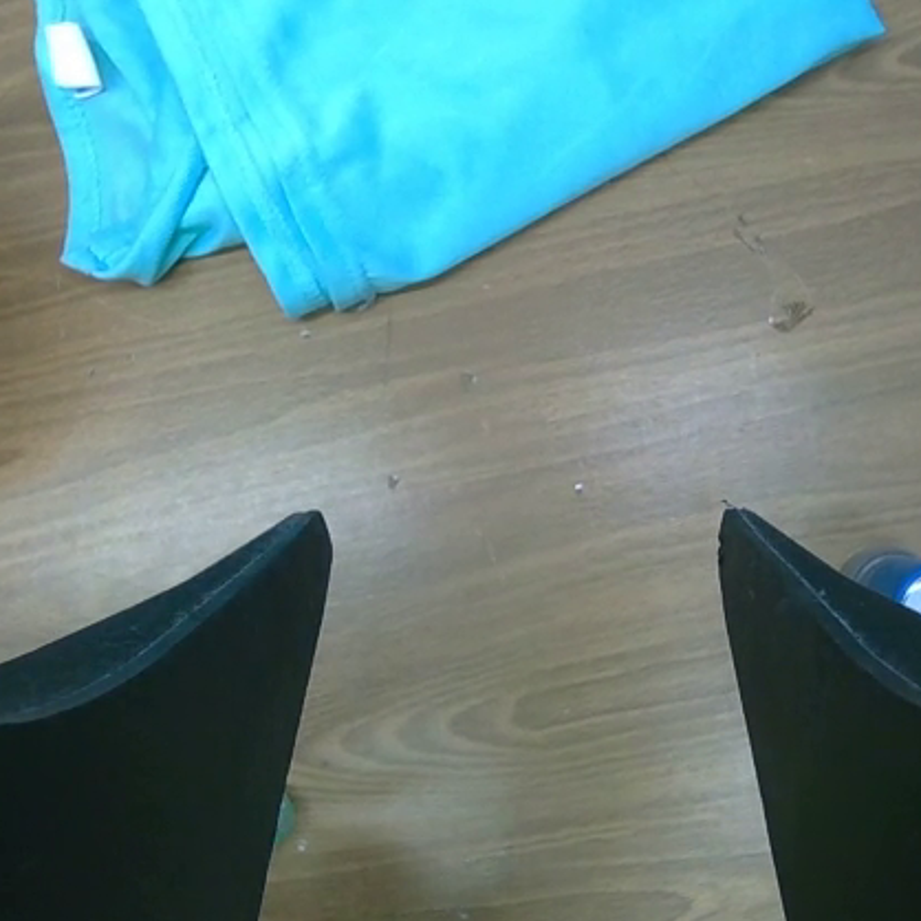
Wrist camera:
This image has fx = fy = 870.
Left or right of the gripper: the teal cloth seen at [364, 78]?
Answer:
left
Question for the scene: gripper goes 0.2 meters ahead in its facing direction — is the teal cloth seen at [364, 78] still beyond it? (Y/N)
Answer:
Y
